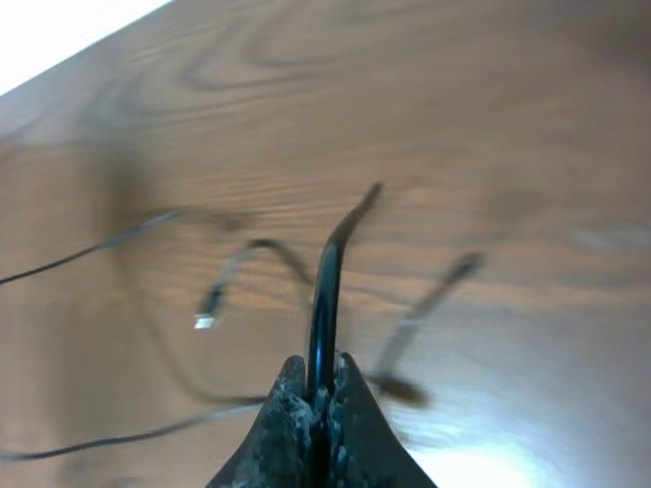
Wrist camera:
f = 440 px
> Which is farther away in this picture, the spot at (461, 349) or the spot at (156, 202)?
The spot at (156, 202) is more distant.
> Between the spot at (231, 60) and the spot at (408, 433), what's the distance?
They're about 38.2 centimetres apart.
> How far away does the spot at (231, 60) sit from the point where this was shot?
The spot at (231, 60) sits about 44.6 centimetres away.
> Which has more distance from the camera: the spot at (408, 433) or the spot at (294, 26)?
It's the spot at (294, 26).
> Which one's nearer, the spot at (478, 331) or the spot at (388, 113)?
That would be the spot at (478, 331).
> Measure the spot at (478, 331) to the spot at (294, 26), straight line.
Approximately 31.1 centimetres.
